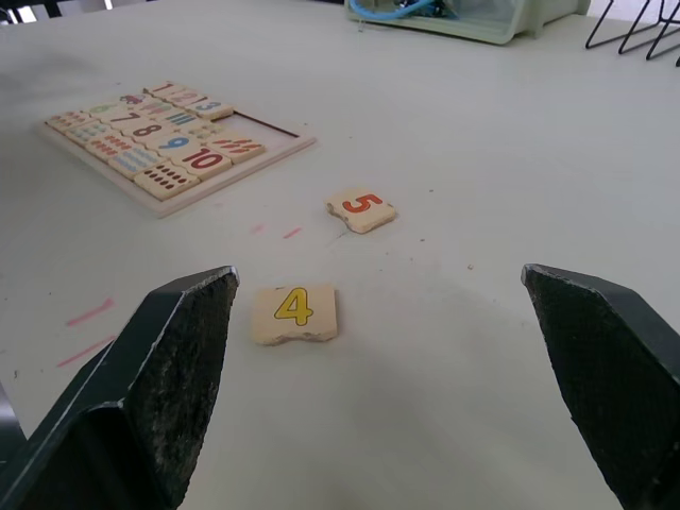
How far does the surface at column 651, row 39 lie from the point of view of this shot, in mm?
Around 479mm.
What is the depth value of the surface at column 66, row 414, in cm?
The camera is 5.5cm from the surface at column 66, row 414.
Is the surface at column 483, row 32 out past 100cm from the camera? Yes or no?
no
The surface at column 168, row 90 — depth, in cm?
Maybe 37.9cm.
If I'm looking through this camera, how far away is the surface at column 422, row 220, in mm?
The camera is 226mm from the surface at column 422, row 220.
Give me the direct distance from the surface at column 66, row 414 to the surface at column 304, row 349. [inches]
Roughly 4.4in in a straight line.
